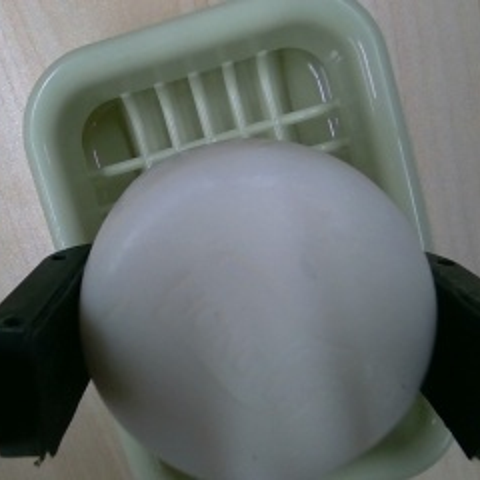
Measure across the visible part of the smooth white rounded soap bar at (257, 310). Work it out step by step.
True size ≈ 5.8 cm
Edges: (83, 310), (435, 310)
Size in pixels = 435 - 83 = 352 px
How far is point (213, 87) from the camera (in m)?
0.105
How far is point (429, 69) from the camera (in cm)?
12.4
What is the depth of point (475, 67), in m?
0.124
